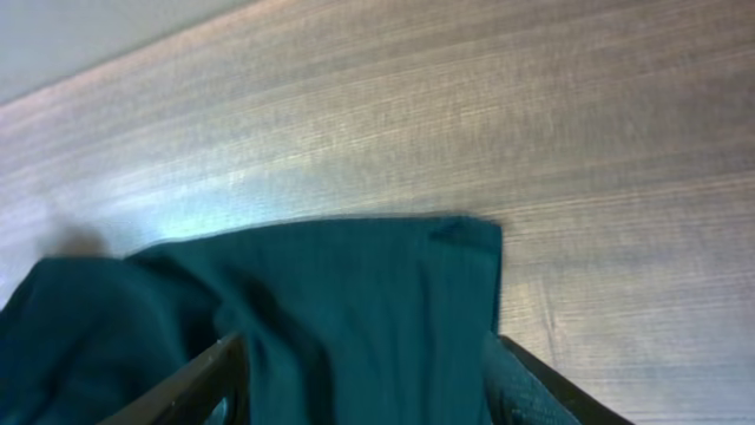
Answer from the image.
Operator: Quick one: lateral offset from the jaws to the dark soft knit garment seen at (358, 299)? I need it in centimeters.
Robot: Left: 1.1 centimeters.
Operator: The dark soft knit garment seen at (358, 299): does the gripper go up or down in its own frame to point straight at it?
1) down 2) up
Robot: 1)
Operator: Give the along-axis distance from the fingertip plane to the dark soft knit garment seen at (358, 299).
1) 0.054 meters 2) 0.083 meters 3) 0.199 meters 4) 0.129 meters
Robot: 4)
